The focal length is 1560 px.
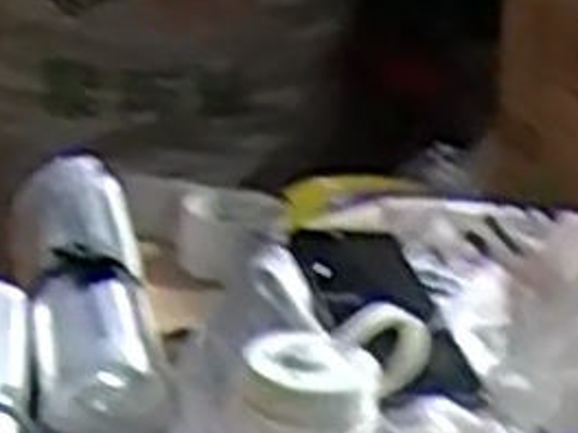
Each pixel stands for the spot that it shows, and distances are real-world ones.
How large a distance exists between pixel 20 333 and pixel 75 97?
133.3 centimetres

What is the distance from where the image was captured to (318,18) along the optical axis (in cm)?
240.1

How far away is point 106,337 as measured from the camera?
940 millimetres

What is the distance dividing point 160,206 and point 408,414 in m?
0.420

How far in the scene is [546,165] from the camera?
119.7 cm

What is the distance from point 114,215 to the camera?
44.41 inches

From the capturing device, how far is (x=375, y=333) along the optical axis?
2.335 ft

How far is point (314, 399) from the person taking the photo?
0.679 m

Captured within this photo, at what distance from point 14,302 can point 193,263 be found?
23.6 centimetres

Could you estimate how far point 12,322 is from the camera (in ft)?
3.261

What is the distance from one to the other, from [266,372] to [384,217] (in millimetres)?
317

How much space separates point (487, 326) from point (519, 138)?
11.06 inches

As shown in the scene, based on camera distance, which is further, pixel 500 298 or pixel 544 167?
pixel 544 167

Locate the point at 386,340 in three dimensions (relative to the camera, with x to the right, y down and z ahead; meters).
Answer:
(0.044, 0.057, 0.728)

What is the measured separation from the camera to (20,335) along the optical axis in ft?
3.249

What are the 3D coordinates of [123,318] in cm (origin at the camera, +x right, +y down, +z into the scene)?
(-10.3, 6.4, 97.6)

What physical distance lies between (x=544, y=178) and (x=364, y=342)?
0.532 metres

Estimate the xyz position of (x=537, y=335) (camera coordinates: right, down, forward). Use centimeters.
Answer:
(14.5, 7.1, 94.0)

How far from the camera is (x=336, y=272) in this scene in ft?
3.124
